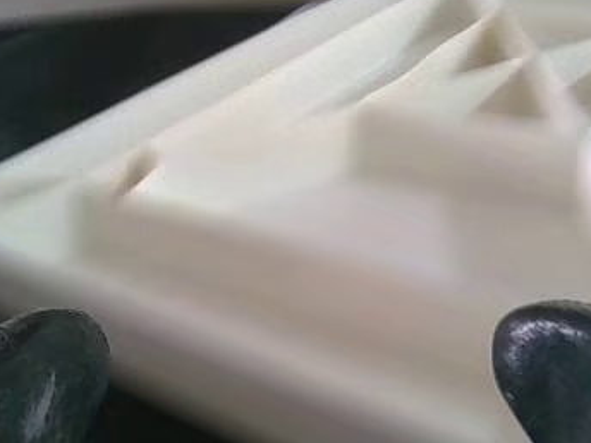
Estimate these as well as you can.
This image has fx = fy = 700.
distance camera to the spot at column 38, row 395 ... 76 millimeters
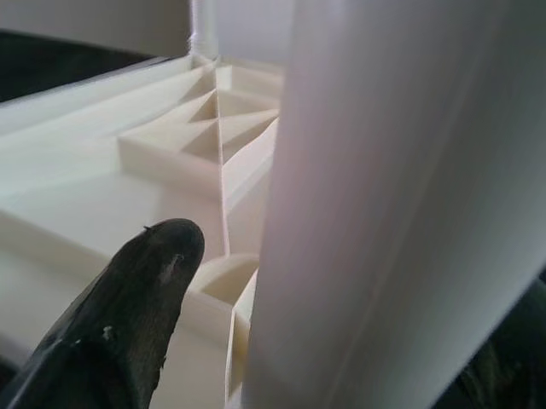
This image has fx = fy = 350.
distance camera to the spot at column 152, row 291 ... 68 millimeters
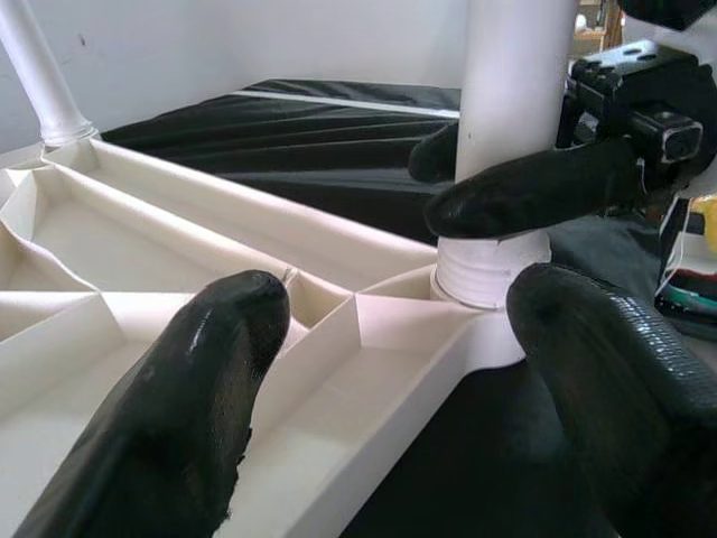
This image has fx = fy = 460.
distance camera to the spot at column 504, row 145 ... 176 millimeters
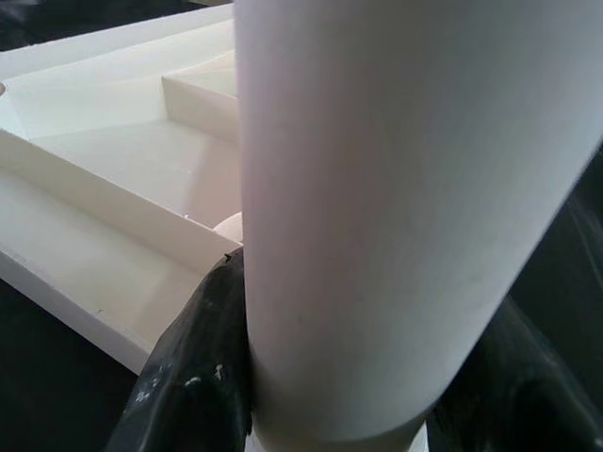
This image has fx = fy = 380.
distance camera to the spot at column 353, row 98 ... 44 millimeters
